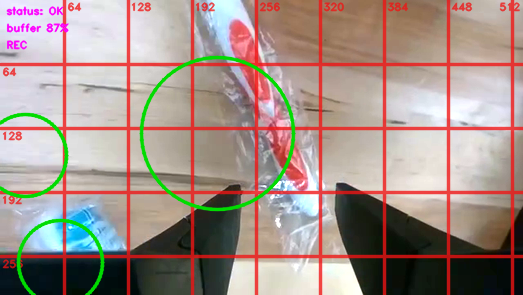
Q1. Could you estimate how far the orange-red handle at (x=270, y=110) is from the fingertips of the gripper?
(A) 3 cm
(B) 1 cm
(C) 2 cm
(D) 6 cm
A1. (A)

